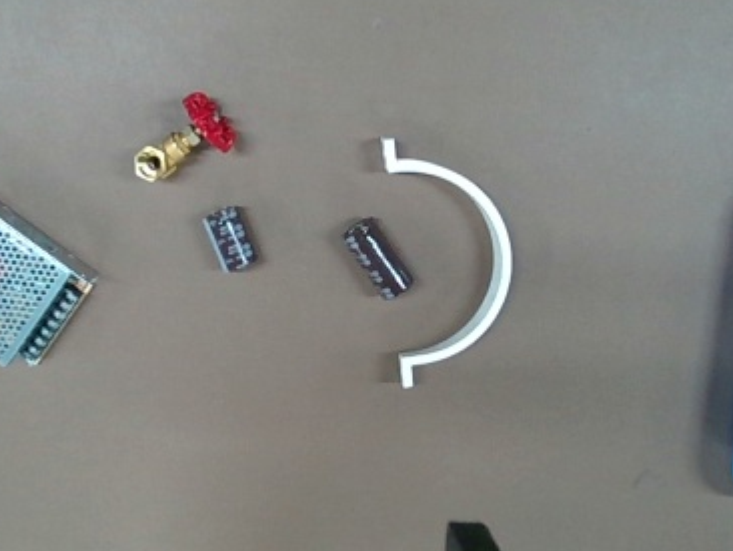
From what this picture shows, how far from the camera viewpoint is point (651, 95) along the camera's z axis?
2.075 ft

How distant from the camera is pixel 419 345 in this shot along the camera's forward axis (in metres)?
0.65

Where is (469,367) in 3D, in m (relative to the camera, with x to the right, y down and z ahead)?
(0.083, 0.076, 0.660)

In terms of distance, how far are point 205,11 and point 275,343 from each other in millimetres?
270

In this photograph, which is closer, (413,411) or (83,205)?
(83,205)

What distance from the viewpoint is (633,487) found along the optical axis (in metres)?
0.69

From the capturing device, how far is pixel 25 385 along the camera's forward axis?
0.63 meters

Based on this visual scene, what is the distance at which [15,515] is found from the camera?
0.65m

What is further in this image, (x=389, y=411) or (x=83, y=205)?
(x=389, y=411)

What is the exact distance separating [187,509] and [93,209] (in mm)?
271

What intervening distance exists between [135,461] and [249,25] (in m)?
0.37

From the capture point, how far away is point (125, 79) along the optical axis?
1.933ft

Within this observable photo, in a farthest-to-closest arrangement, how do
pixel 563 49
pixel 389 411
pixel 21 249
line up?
pixel 389 411, pixel 563 49, pixel 21 249

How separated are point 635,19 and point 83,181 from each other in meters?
0.45

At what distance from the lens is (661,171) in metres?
0.64

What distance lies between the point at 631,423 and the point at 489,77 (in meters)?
0.31

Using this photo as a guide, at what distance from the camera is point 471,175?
630mm

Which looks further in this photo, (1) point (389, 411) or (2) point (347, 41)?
(1) point (389, 411)

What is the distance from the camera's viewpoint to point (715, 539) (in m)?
0.71

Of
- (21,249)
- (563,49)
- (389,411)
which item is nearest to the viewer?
(21,249)

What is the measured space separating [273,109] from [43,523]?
1.345ft

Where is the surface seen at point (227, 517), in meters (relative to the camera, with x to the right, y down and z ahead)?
(-0.122, 0.211, 0.665)

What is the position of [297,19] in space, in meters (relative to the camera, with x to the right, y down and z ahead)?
(-0.054, -0.197, 0.594)
